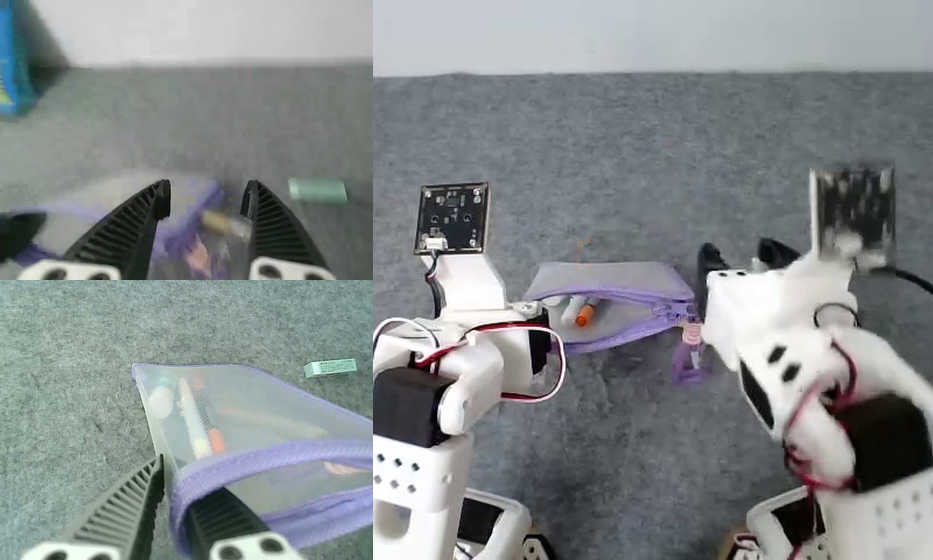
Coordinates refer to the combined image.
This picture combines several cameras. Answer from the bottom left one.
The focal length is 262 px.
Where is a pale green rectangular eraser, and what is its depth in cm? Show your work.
Position in the image: (330, 367)
Edges: (304, 371), (355, 363)
Span in pixels = √((355 − 304)² + (371 − 363)²) = 52 px
Physical span ≈ 6.2 cm
Distance from the camera = focal length × physical span / span in pixels = 262 × 6.2 / 52 = 31.2 cm
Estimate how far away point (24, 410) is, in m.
0.26
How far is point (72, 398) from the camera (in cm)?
26.6
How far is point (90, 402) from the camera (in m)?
0.27
